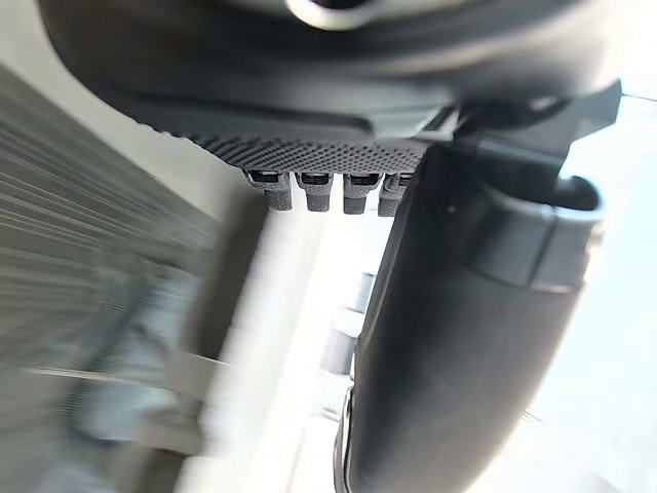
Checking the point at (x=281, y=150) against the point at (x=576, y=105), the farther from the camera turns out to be the point at (x=281, y=150).
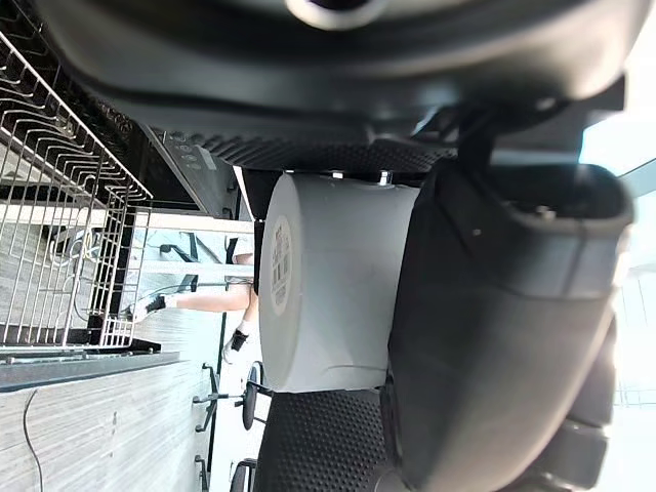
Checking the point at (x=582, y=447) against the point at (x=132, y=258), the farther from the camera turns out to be the point at (x=132, y=258).
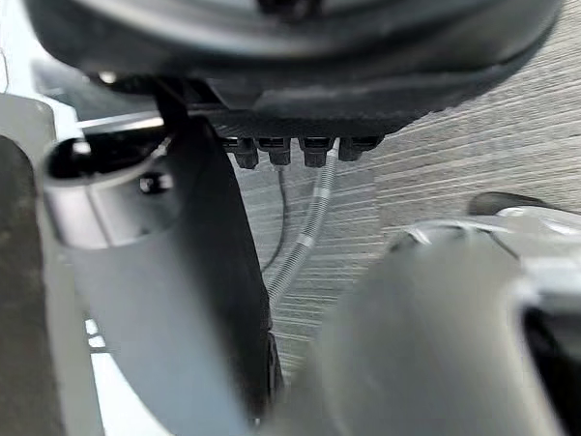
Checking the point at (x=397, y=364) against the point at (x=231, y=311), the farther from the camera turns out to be the point at (x=397, y=364).
